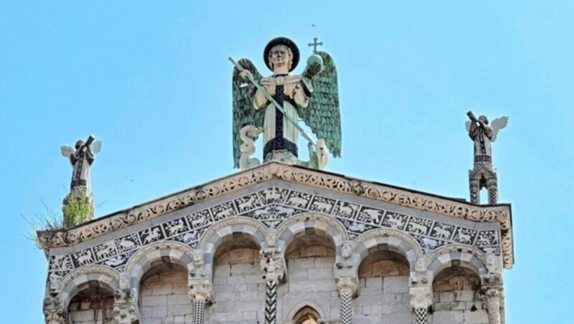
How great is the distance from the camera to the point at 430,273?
24.5m

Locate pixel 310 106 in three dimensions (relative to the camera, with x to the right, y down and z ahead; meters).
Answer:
(0.29, -0.70, 27.36)

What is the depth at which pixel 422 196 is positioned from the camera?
25.1 meters

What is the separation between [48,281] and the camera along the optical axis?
25.0 meters

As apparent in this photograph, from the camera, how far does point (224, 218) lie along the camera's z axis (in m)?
25.3

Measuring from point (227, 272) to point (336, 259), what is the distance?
1.33 metres

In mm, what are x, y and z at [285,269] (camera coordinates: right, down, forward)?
(-21, 1237, 24969)

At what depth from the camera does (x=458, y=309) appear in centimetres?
2462

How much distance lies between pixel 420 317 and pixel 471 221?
138 centimetres

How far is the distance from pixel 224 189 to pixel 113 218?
1351 millimetres

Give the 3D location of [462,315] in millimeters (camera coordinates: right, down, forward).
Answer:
(1991, 1747, 24562)

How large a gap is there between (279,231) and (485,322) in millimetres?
2620

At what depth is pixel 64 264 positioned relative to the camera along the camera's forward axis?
25.2m

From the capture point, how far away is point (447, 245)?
24734 mm

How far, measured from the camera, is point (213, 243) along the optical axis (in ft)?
82.5

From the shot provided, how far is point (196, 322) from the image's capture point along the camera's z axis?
80.6 feet

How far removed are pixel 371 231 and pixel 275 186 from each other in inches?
52.8

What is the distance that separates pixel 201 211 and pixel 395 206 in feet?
7.51
